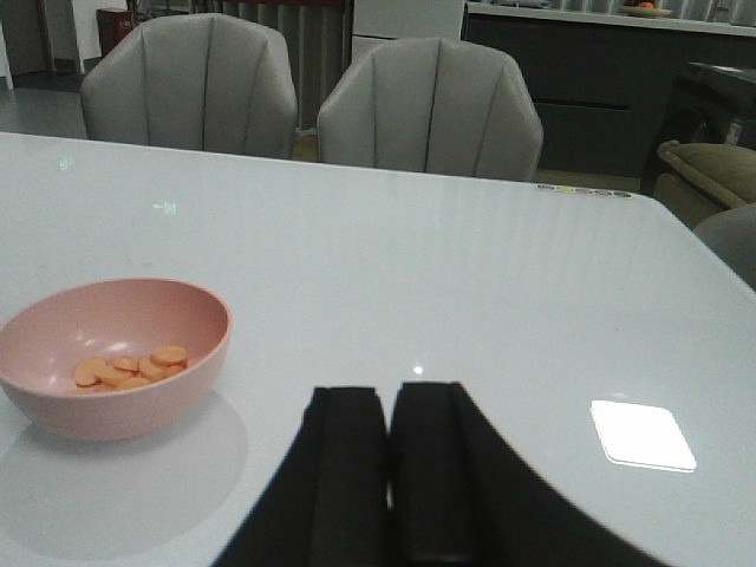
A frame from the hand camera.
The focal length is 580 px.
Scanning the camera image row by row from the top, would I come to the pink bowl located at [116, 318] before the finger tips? yes
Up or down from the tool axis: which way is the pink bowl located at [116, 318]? down
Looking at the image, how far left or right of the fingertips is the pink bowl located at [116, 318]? 7.3 inches left
